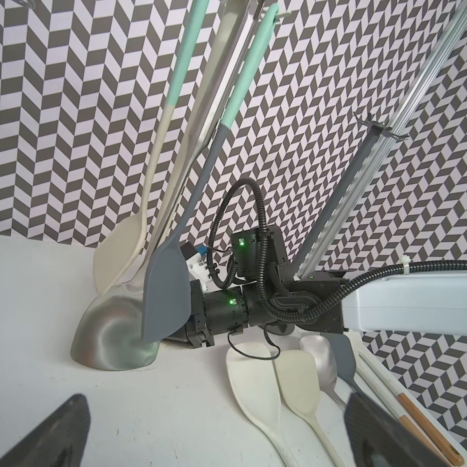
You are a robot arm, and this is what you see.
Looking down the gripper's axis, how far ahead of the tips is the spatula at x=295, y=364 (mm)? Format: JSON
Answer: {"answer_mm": 245}
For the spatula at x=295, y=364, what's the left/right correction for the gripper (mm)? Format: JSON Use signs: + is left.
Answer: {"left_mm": -155}
